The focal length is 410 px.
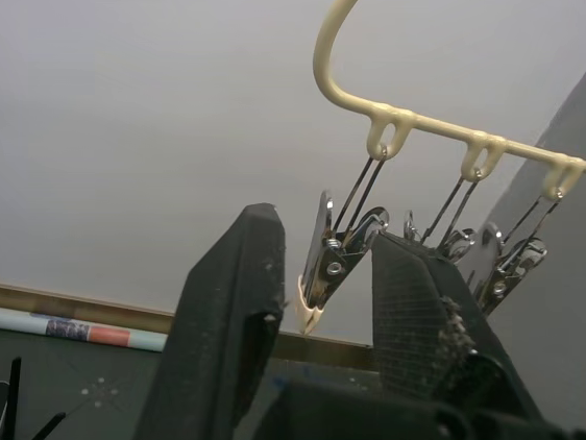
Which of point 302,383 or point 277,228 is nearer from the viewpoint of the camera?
point 302,383

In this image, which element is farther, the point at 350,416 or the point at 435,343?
the point at 435,343

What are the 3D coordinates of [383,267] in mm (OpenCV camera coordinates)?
(21, 11, 95)

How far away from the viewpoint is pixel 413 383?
0.071 metres

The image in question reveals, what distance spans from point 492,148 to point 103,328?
0.902 m

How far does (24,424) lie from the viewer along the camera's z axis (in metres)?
0.734

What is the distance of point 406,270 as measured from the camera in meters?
0.083

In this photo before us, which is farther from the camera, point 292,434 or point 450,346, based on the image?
point 450,346

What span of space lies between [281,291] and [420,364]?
27 mm

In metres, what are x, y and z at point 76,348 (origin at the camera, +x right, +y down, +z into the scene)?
(-0.459, 0.273, 0.866)

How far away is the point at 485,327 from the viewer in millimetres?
67

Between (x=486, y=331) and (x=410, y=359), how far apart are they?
0.57 inches

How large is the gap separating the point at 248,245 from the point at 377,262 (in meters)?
0.036

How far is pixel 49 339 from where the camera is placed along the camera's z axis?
87.7cm

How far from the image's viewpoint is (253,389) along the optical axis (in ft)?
0.222

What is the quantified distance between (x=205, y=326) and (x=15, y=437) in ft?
2.885

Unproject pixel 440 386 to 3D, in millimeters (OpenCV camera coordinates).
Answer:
(23, 26, 65)

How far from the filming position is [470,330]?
0.065 meters

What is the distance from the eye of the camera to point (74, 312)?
0.924 metres

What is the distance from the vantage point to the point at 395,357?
79mm
